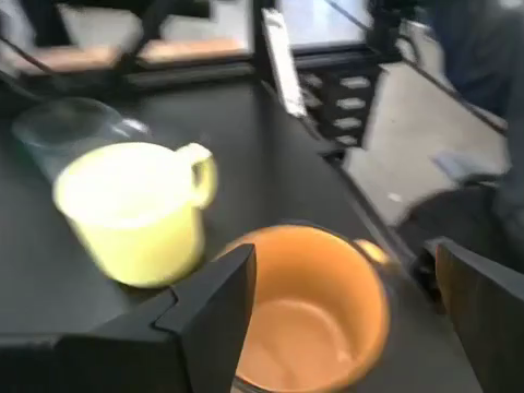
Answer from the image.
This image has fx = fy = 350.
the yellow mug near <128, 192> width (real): 9.4 cm
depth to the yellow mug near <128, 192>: 25.4 cm
